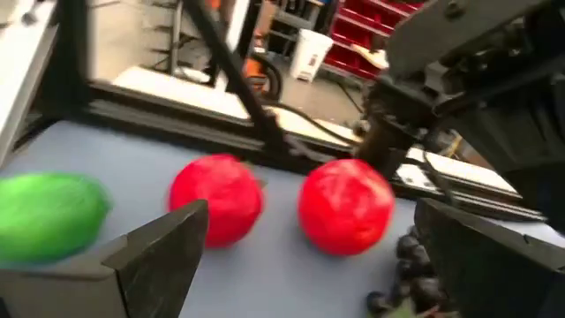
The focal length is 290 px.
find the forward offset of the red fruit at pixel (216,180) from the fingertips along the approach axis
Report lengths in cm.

6.5cm

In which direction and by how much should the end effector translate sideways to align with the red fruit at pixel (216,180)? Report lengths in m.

left 0.051m

